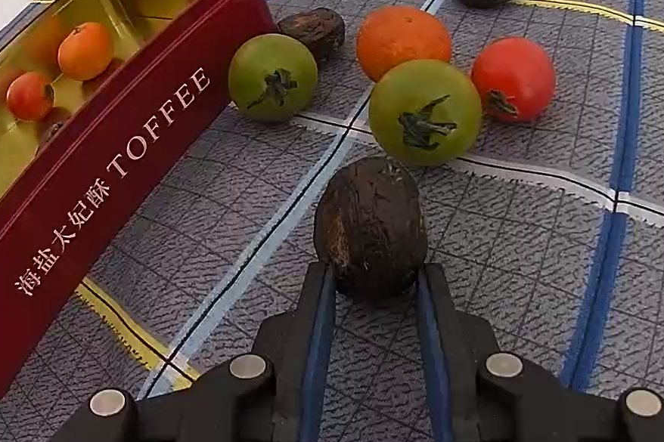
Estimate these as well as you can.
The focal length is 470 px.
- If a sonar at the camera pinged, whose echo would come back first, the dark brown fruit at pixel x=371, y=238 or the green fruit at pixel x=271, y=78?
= the dark brown fruit
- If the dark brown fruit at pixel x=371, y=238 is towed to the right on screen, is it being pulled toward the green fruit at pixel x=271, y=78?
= no
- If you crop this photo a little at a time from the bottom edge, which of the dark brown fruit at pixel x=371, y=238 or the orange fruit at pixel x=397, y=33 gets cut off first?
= the dark brown fruit
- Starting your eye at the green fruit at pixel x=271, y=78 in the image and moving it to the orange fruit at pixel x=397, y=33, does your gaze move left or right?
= right
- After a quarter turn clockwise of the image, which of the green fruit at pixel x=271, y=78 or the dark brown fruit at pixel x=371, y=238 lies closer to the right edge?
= the green fruit
